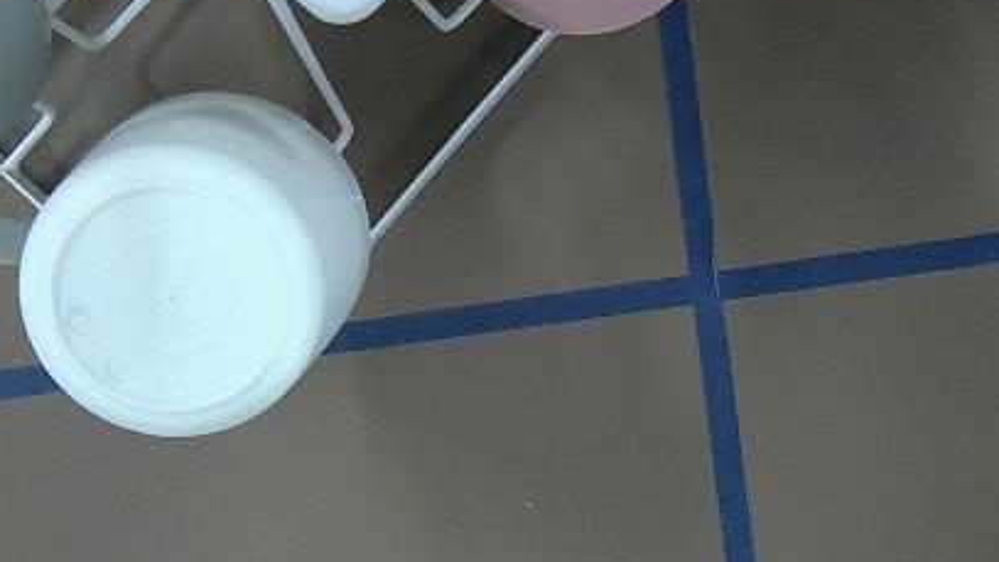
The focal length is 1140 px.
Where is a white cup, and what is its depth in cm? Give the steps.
Position in the image: (195, 258)
Edge pixels: (77, 164), (310, 364)
Size in pixels = √((310 − 77)² + (364 − 164)²) = 307 px
True size ≈ 5.8 cm
Distance = focal length × true size / size in pixels = 1140 × 5.8 / 307 = 21.5 cm
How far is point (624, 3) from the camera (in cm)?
29.1
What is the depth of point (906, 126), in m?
0.367
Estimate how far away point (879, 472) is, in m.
0.375
